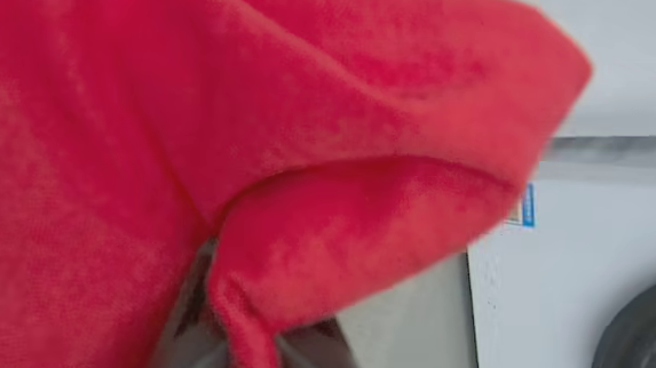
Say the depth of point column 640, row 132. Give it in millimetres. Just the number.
879

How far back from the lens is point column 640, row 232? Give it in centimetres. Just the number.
78.9

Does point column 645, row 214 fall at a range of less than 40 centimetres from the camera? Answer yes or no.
no

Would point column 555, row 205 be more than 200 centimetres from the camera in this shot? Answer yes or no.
no

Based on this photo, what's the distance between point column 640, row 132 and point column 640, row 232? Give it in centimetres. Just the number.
17.0

